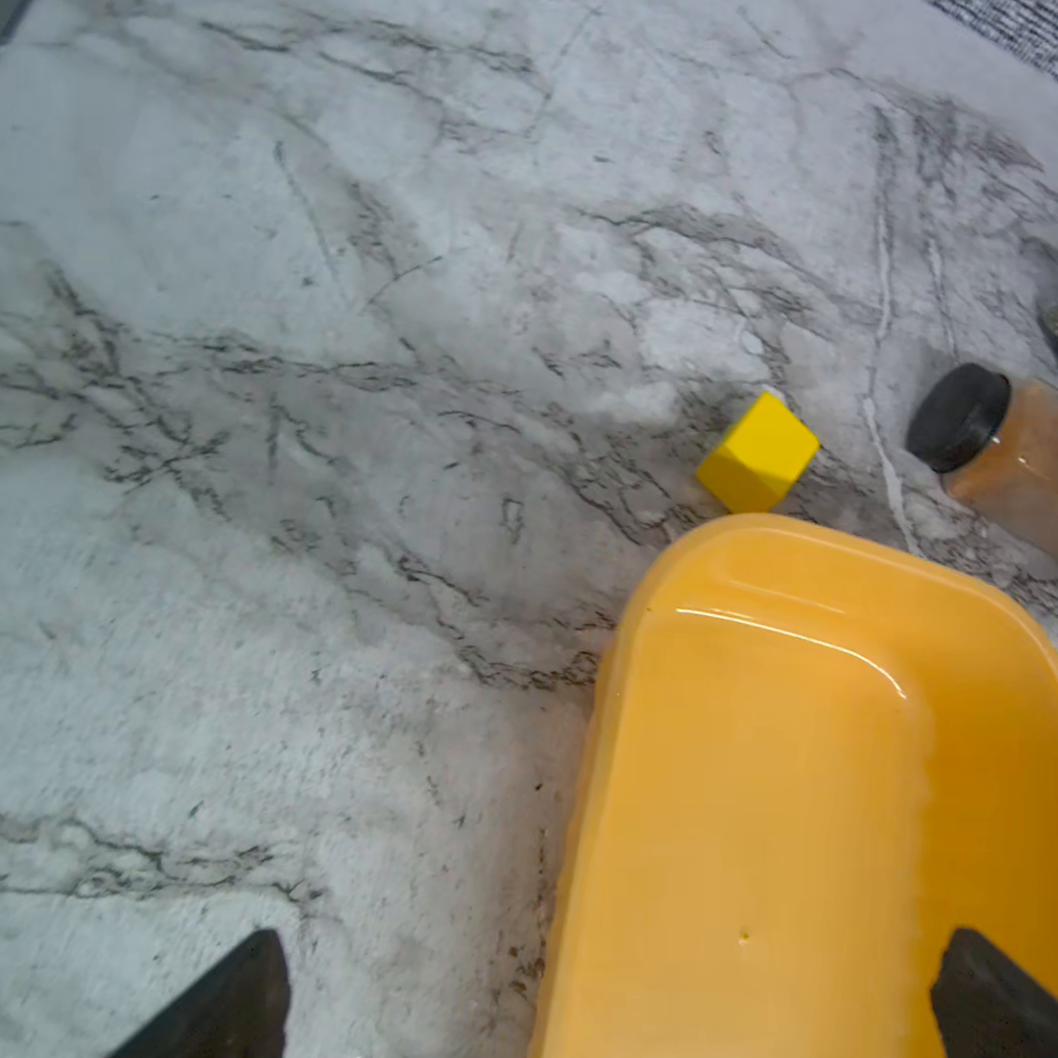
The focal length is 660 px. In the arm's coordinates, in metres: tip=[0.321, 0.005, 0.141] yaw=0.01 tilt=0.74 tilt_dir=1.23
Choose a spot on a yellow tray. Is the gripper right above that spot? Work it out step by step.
Yellow tray: at (838, 758)
Spot straight below the gripper: (483, 839)
Gap right in the image ≈ 0.136 m
Gap up in the image ≈ 0.023 m
Image right, in the arm's axes = (cos(yaw), sin(yaw)) = (cos(0.01), sin(0.01)) = (1.000, 0.010)
Image up, in the arm's axes = (-sin(yaw), cos(yaw)) = (-0.010, 1.000)
Move = gap right × image right + gap up × image up = 0.136 × (1.000, 0.010) + 0.023 × (-0.010, 1.000) = (0.136, 0.024) m
Goal = tip + move = (0.321, 0.005) + (0.136, 0.024) = (0.457, 0.029) m
Length of the move = √(0.136² + 0.024²) = 0.138 m
Lined up (within 0.02 m)? 0.138 ≥ 0.02, so no
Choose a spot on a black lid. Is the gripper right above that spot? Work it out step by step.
Black lid: at (962, 411)
Spot straight below the gripper: (483, 839)
Gap right in the image ≈ 0.183 m
Gap up in the image ≈ 0.151 m
Image right, in the arm's axes = (cos(yaw), sin(yaw)) = (cos(0.01), sin(0.01)) = (1.000, 0.010)
Image up, in the arm's axes = (-sin(yaw), cos(yaw)) = (-0.010, 1.000)
Move = gap right × image right + gap up × image up = 0.183 × (1.000, 0.010) + 0.151 × (-0.010, 1.000) = (0.181, 0.153) m
Goal = tip + move = (0.321, 0.005) + (0.181, 0.153) = (0.502, 0.158) m
Length of the move = √(0.181² + 0.153²) = 0.237 m
Lined up (within 0.02 m)? 0.237 ≥ 0.02, so no
